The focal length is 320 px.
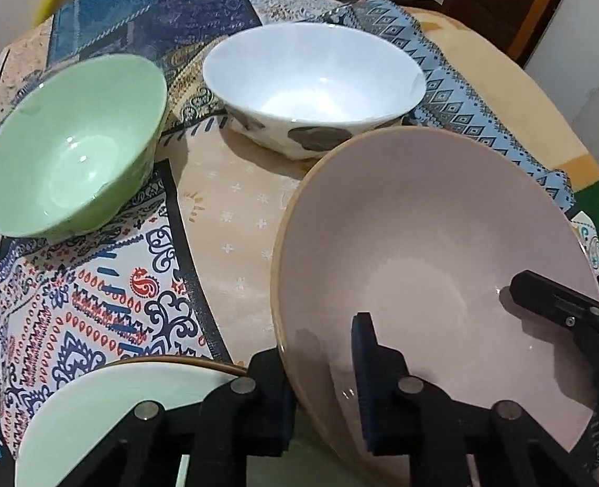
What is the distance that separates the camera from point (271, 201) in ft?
0.59

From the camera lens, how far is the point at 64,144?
188 mm

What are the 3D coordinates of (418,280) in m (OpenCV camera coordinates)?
(0.059, 0.019, 0.152)

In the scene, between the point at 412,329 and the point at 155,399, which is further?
the point at 412,329

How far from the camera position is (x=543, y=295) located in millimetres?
119

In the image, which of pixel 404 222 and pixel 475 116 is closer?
pixel 404 222

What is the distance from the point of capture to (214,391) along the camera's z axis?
0.08 metres

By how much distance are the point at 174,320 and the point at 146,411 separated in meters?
0.07

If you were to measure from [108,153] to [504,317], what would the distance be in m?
0.27

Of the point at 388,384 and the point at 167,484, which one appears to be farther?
the point at 388,384

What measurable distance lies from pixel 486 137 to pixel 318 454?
0.794 feet

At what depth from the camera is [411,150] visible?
5.34 inches

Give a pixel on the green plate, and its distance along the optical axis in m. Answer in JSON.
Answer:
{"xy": [119, 408], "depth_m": 0.105}

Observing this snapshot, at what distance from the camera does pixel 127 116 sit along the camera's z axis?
0.19m

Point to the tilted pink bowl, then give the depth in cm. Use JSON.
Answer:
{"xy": [434, 271], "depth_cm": 15.5}

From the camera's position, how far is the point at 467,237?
0.15 metres

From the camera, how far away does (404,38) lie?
247 millimetres

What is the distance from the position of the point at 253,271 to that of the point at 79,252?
0.11 m

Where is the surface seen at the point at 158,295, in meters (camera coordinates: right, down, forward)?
(-0.067, 0.024, 0.141)
